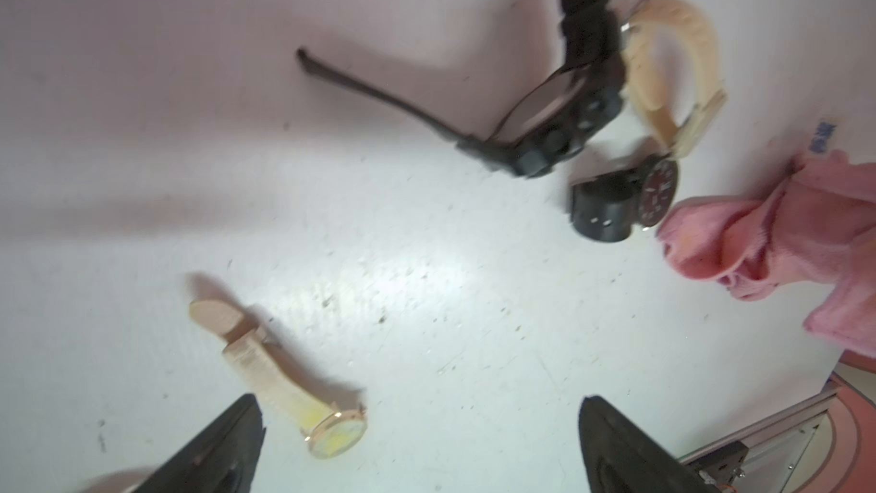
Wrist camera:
if the hand moves 20 millimetres straight ahead, does it still fall short of the beige strap at (278,377)
Write 1 for yes and 0 for no.
Answer: 1
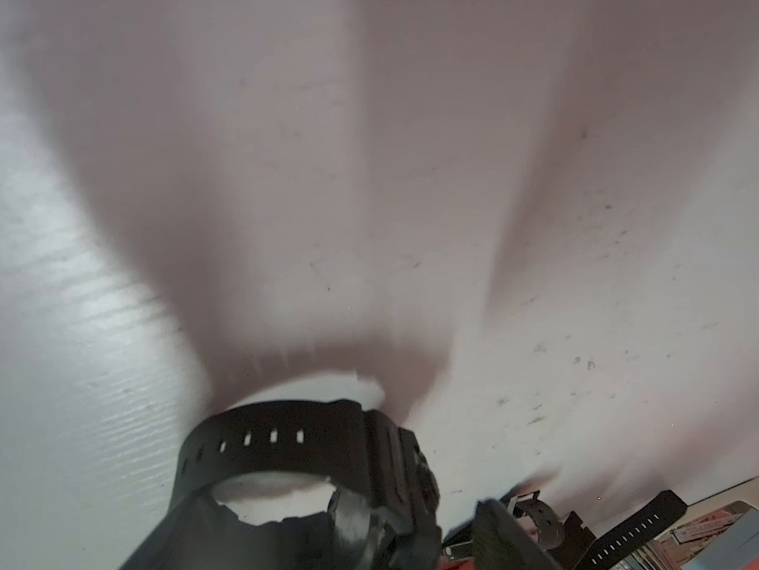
if the hand moves 30 millimetres straight ahead, does it still fall short of the chunky black watch at (384,501)
Write 1 for yes and 0 for no.
Answer: 0
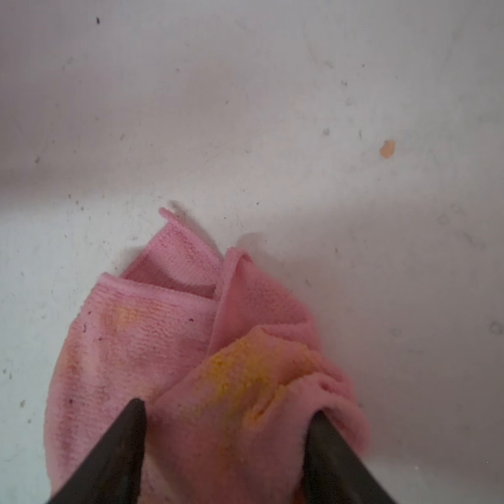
if the hand moves 54 millimetres straight ahead, does it still fall short of the pink cloth at (160,331)
Write 1 for yes and 0 for no.
Answer: 0
